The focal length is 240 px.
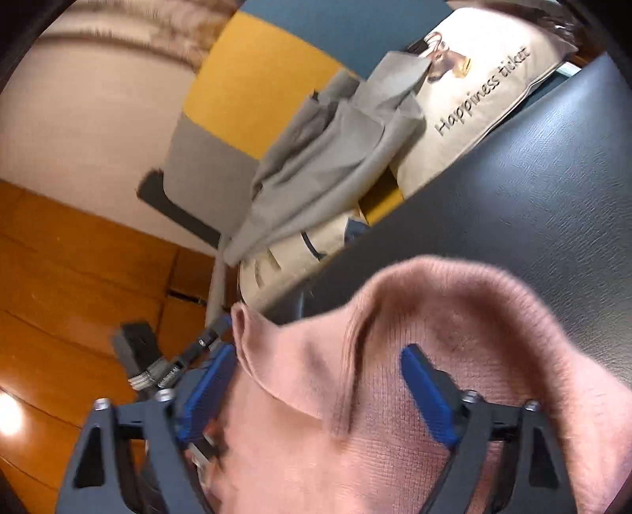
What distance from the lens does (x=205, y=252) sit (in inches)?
56.43

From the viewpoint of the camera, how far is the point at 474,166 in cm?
13.7

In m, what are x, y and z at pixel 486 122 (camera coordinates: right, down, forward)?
(0.284, -0.255, 0.268)

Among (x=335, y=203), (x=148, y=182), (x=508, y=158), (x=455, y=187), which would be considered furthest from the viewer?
(x=148, y=182)

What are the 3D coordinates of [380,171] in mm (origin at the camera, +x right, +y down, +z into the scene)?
(113, -183, 388)

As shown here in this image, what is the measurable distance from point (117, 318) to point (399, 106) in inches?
52.68

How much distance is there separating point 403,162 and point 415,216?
0.265 metres

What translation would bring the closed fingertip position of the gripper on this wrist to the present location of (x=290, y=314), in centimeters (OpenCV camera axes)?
(-3.2, 1.2, 16.4)

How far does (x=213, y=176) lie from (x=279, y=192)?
1.106ft

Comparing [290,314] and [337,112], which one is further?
[337,112]

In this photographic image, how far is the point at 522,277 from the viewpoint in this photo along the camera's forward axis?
0.321 feet

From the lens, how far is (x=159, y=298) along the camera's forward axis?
3.575 ft

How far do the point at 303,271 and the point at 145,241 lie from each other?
1.180 meters

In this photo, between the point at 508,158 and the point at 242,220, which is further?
the point at 242,220

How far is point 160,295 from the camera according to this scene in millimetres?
1103

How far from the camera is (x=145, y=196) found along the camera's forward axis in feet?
2.850

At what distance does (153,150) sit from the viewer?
78.6 centimetres

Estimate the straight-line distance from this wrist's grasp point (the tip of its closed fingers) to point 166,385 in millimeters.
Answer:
195

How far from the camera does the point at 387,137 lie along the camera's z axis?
338mm

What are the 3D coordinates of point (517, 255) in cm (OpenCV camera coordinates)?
(11.5, -1.2, 10.3)

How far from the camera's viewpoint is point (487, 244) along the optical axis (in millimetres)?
121

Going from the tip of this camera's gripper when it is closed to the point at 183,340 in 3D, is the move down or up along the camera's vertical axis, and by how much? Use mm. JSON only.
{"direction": "down", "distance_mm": 291}

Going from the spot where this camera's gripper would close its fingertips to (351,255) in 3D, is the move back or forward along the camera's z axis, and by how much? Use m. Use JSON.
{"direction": "forward", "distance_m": 0.100}

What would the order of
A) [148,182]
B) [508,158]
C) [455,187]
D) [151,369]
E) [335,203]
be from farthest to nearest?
[148,182]
[335,203]
[151,369]
[455,187]
[508,158]

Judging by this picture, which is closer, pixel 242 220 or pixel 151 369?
pixel 151 369

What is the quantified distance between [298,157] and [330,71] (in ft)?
0.823

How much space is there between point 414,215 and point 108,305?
1329 mm
